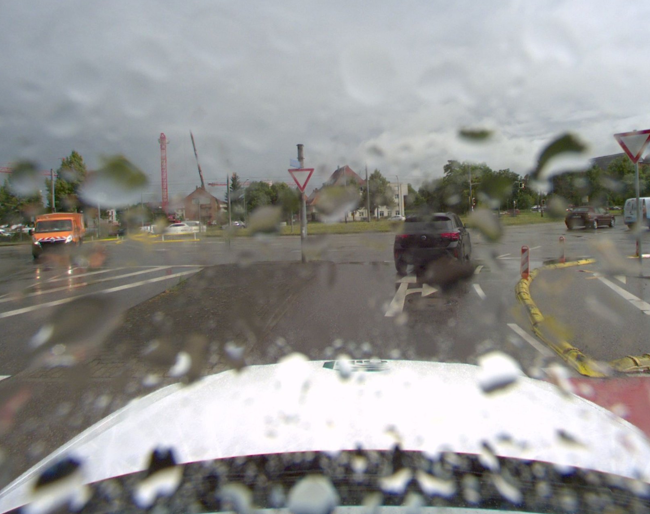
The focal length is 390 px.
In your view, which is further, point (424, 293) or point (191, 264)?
point (191, 264)

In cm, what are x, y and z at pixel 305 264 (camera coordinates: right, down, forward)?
(-57, 21, 1201)

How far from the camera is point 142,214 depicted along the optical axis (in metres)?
68.2

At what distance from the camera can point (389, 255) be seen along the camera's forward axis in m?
9.93

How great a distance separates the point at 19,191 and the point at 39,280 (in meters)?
61.2

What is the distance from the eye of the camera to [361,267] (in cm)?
1174

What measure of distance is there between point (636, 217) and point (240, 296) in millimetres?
23083

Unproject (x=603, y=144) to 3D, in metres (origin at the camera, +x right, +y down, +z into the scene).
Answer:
(6.43, -2.54, 8.49)

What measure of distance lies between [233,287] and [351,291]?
7.78 feet

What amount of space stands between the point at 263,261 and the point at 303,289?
517cm

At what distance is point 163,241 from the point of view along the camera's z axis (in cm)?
3215

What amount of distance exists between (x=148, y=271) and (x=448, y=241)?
32.9ft

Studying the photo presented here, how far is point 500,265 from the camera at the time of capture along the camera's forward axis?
8.36m

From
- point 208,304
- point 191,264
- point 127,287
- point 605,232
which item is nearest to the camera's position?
point 208,304

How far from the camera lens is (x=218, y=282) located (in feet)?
30.5

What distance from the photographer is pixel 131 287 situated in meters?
10.6

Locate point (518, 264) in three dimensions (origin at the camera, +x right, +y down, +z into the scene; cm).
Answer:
(408, 16, 811)

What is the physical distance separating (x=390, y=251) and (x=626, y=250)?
557 cm

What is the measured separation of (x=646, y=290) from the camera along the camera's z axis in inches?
276

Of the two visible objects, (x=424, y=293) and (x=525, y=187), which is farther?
(x=525, y=187)

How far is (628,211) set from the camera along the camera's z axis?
21.2 m

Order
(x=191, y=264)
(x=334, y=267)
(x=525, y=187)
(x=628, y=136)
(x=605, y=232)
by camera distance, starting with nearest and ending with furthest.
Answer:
1. (x=628, y=136)
2. (x=334, y=267)
3. (x=191, y=264)
4. (x=605, y=232)
5. (x=525, y=187)

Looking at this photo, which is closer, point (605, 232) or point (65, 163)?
point (605, 232)
